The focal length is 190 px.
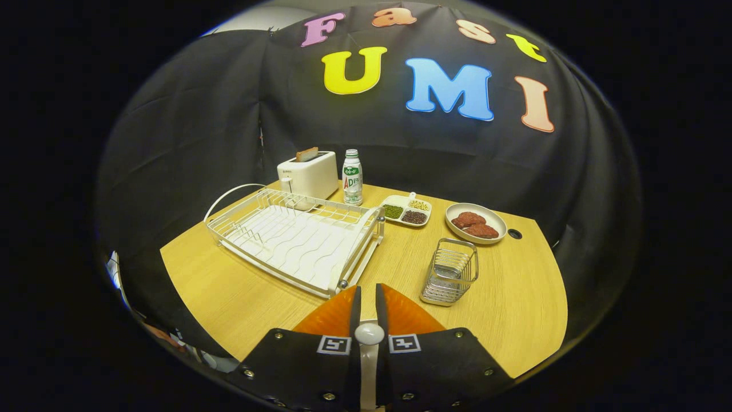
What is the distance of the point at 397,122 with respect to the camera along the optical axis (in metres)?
0.66

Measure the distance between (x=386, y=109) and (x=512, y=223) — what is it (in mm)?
694

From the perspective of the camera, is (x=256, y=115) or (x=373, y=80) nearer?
(x=373, y=80)

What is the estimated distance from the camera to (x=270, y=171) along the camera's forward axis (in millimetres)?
966

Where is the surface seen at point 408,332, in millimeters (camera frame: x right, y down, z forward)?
(19, 70, 77)

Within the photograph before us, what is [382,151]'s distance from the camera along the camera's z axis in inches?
29.16

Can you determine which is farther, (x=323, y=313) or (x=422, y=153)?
(x=422, y=153)

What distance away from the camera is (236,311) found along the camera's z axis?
0.23 m

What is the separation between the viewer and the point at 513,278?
312 mm

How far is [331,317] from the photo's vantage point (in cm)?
9.3

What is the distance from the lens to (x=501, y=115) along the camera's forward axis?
49.5 centimetres

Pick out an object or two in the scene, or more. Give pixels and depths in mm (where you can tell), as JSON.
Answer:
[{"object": "plate", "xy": [476, 222], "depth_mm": 501}, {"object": "bottle", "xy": [352, 177], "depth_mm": 542}, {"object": "wooden table", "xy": [514, 309], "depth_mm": 236}, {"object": "small wire basket", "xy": [449, 272]}, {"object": "toaster", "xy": [309, 175], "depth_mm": 499}, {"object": "white wire dish rack", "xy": [294, 241]}]

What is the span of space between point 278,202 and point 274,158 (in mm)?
514

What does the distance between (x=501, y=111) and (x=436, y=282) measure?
0.74 metres

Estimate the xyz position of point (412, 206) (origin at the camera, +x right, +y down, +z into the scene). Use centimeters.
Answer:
(13.0, -2.5, 58.9)

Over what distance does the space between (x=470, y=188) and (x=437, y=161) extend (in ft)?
0.63

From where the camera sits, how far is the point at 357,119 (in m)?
0.69
